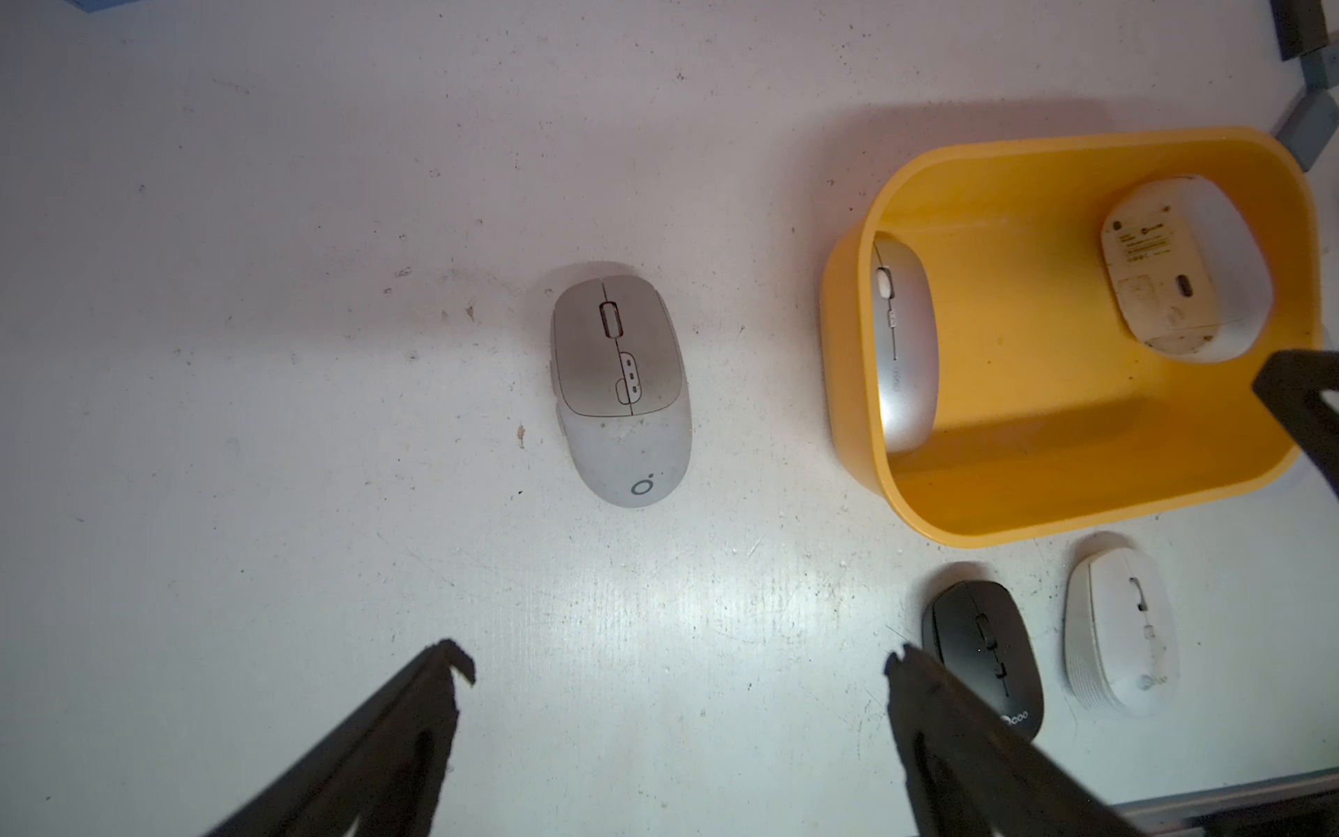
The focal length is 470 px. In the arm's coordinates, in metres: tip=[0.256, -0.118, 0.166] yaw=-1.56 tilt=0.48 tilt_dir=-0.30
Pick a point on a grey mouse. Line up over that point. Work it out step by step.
Grey mouse: pixel (618, 390)
Where the gripper would land: (624, 509)
Gap right in the picture ~ -0.004 m
Gap up in the picture ~ 0.058 m
Picture right, in the arm's axes = (cos(yaw), sin(yaw)) = (cos(-1.56), sin(-1.56)) = (0.011, -1.000)
Picture up, in the arm's axes = (-sin(yaw), cos(yaw)) = (1.000, 0.011)
Move = gap right * picture right + gap up * picture up = -0.004 * (0.011, -1.000) + 0.058 * (1.000, 0.011) = (0.058, 0.005) m
Goal = tip + move = (0.256, -0.118) + (0.058, 0.005) = (0.314, -0.113) m
Length of the move = sqrt(0.058**2 + 0.005**2) = 0.058 m
Already lined up (within 0.02 m)? 0.058 >= 0.02, so no
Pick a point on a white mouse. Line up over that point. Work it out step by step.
White mouse: pixel (1182, 268)
Where the gripper would land: (624, 509)
Gap right in the picture ~ 0.288 m
Gap up in the picture ~ 0.118 m
Picture right, in the arm's axes = (cos(yaw), sin(yaw)) = (cos(-1.56), sin(-1.56)) = (0.011, -1.000)
Picture up, in the arm's axes = (-sin(yaw), cos(yaw)) = (1.000, 0.011)
Move = gap right * picture right + gap up * picture up = 0.288 * (0.011, -1.000) + 0.118 * (1.000, 0.011) = (0.121, -0.287) m
Goal = tip + move = (0.256, -0.118) + (0.121, -0.287) = (0.377, -0.405) m
Length of the move = sqrt(0.121**2 + (-0.287)**2) = 0.311 m
Already lined up (within 0.02 m)? 0.311 >= 0.02, so no
